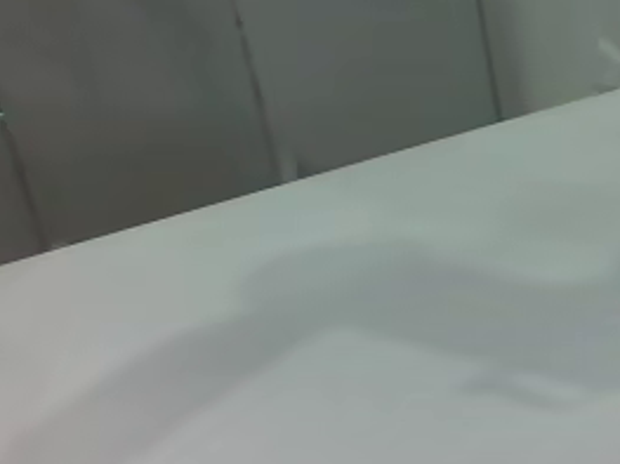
Identify whichever of the surface at (260, 57) and the surface at (43, 267) lies farther from the camera.
The surface at (260, 57)
Between the surface at (43, 267) and the surface at (260, 57), what's the distance? Measure in m.
Around 1.33 m
How far into the scene is the surface at (111, 93), counting from the camera? Measure in m.
Around 2.05 m
What is the distance between the camera and the surface at (182, 76)? Measure in m.
Around 2.05 m
